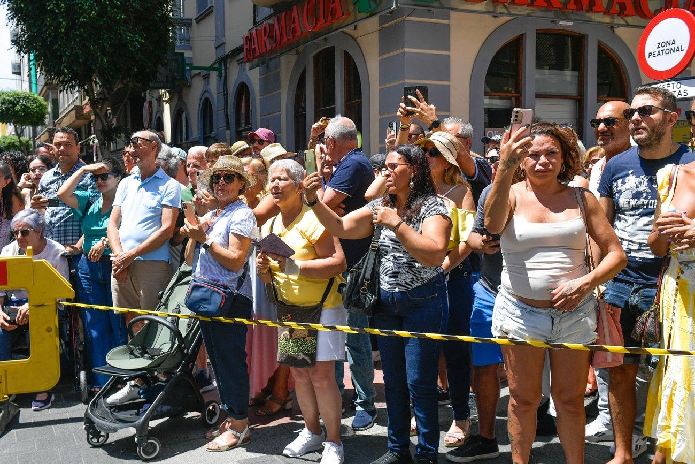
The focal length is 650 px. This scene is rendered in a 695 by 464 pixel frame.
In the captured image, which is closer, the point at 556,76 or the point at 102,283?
the point at 102,283

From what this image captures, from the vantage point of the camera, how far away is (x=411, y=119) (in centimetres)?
479

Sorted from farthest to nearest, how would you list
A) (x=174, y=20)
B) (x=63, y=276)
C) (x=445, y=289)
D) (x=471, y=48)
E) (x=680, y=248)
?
1. (x=174, y=20)
2. (x=471, y=48)
3. (x=63, y=276)
4. (x=445, y=289)
5. (x=680, y=248)

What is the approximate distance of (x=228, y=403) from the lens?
4.27 m

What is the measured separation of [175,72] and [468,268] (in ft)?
53.6

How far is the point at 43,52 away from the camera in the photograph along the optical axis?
655 inches

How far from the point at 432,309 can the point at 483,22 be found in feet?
24.4

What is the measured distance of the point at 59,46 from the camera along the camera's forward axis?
1623cm

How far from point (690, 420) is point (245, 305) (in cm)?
267

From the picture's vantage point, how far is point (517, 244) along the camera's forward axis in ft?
10.7

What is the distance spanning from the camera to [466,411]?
13.9 ft

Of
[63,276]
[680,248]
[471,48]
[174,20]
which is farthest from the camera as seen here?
[174,20]

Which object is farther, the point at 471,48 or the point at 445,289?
the point at 471,48

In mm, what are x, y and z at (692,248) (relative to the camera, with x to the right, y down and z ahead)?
(1660, 80, 3113)

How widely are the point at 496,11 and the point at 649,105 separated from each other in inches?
264

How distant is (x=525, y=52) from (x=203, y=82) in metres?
10.6

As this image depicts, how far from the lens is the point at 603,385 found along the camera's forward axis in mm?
4402

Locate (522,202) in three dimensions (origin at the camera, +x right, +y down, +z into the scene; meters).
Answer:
(0.90, -0.15, 3.31)

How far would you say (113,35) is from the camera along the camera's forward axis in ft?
54.0

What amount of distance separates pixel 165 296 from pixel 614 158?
3.28 metres

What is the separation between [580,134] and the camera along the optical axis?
424 inches

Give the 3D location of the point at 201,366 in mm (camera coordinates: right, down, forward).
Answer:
(-1287, 1186, 5719)

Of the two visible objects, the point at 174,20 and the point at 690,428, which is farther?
the point at 174,20
